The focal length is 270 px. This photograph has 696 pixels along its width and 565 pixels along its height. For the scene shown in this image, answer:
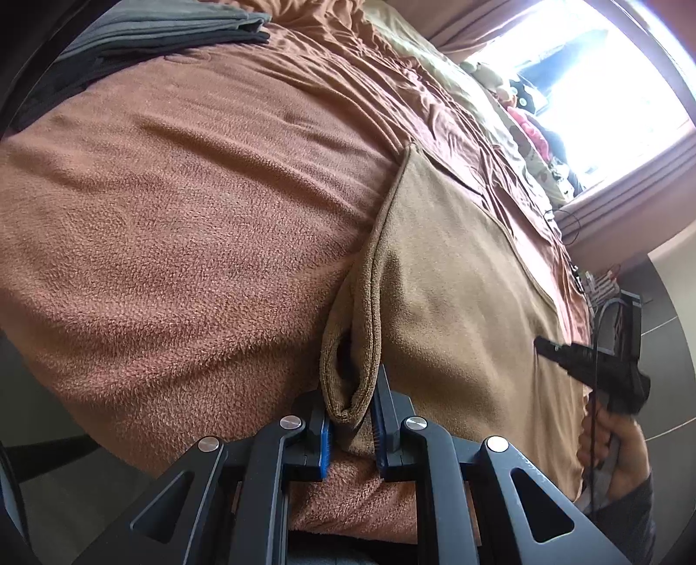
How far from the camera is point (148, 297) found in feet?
0.264

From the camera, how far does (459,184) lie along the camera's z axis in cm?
36.2

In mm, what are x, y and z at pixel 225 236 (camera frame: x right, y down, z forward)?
(-56, -29, 109)

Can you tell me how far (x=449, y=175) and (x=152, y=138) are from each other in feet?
1.229

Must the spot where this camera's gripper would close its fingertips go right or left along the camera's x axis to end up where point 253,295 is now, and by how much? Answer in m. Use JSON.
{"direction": "left", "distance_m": 0.040}

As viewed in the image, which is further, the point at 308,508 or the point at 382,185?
the point at 382,185

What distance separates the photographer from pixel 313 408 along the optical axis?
8.5 cm

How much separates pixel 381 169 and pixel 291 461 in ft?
0.769

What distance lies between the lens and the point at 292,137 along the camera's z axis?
0.567 ft

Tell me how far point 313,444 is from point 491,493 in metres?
0.052

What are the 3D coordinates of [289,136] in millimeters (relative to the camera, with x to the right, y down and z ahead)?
(-46, -126, 172)

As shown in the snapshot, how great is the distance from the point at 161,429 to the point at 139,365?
0.077 ft

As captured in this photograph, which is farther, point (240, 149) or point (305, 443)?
point (240, 149)

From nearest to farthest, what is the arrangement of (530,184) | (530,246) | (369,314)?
(369,314), (530,246), (530,184)

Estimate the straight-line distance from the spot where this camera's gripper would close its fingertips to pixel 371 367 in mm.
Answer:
36

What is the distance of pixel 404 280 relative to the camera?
150 mm

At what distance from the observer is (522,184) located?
2.223 ft

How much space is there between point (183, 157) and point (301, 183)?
73mm

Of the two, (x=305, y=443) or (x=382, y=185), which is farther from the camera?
(x=382, y=185)

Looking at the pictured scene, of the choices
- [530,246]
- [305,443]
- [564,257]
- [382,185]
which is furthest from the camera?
[564,257]

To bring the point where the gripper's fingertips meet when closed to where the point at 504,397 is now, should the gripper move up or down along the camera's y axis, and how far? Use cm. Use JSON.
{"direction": "down", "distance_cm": 4.3}

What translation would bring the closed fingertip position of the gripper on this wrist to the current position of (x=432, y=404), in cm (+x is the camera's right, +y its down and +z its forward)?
(4.7, 2.4, 0.9)

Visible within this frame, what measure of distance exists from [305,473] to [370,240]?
0.115 meters

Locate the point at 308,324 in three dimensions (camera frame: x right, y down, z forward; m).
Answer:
(-0.018, 0.010, 0.117)

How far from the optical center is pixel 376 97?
35.3 centimetres

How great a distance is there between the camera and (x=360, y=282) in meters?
0.123

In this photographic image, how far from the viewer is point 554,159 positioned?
1253mm
